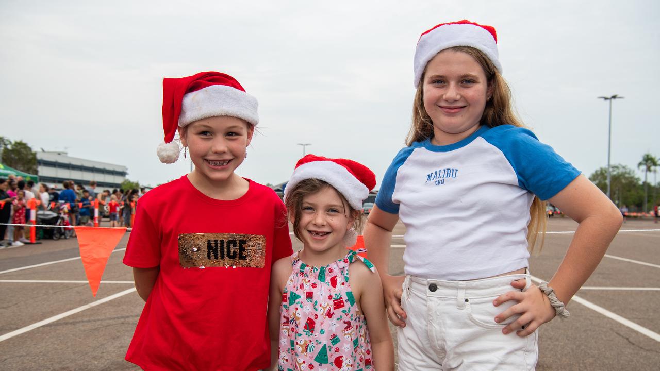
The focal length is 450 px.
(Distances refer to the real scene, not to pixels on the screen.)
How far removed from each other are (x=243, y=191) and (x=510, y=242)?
1198mm

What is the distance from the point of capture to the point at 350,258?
7.30ft

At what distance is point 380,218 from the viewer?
7.72 ft

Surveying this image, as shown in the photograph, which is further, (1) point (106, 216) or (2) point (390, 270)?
(1) point (106, 216)

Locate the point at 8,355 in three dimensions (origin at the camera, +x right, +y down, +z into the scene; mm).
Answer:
(-2746, 1455, 3834)

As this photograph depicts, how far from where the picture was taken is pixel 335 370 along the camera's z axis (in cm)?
205

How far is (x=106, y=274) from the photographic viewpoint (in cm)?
764

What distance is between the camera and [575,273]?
5.42 ft

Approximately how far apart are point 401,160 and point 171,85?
3.71 feet

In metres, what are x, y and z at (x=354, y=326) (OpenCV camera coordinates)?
(0.12, 0.67, 2.12)

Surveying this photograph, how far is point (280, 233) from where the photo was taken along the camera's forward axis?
89.2 inches

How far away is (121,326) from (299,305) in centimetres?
337

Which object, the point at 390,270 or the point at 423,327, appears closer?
the point at 423,327

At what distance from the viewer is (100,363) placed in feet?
12.0

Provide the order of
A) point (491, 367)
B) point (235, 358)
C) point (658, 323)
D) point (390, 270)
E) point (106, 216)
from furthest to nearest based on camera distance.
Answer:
point (106, 216) → point (390, 270) → point (658, 323) → point (235, 358) → point (491, 367)

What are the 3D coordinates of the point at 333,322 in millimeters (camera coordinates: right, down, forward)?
(18, 638, 2084)

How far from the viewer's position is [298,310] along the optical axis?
2.11 m

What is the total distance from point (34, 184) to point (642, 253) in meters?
20.2

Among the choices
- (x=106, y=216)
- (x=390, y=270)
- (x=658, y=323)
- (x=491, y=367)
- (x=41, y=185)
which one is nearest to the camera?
(x=491, y=367)

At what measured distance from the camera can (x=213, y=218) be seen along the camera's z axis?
2021 mm

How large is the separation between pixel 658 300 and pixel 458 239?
570 cm

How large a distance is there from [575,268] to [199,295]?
4.98 feet

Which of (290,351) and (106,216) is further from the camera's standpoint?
(106,216)
